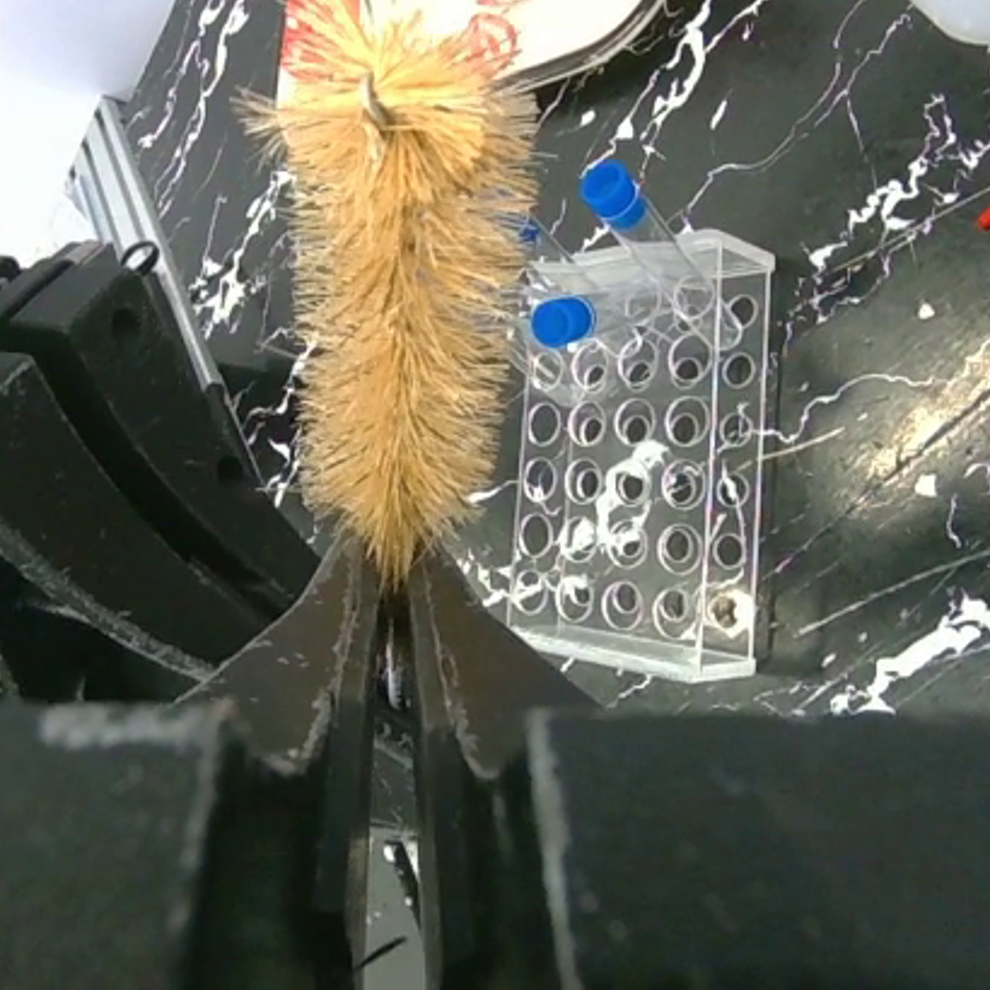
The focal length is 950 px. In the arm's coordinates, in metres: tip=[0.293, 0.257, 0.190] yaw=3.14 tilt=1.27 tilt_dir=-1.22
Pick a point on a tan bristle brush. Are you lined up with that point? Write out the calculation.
Tan bristle brush: pixel (406, 143)
Where the gripper would land if it went straight down: (875, 588)
Offset right in the picture: about 0.048 m, ignoring height (the point only appears left of the landing spot because of the viewpoint)
Offset up in the picture: about 0.034 m
Picture right, in the arm's axes = (cos(yaw), sin(yaw)) = (cos(3.14), sin(3.14)) = (-1.000, 0.002)
Picture up, in the arm's axes = (-sin(yaw), cos(yaw)) = (-0.002, -1.000)
Move = offset right * picture right + offset up * picture up = 0.048 * (-1.000, 0.002) + 0.034 * (-0.002, -1.000) = (-0.048, -0.034) m
Goal = tip + move = (0.293, 0.257) + (-0.048, -0.034) = (0.245, 0.223) m
Distance to move = sqrt((-0.048)^2 + (-0.034)^2) = 0.059 m
Lined up (within 0.02 m)? 0.059 >= 0.02, so no
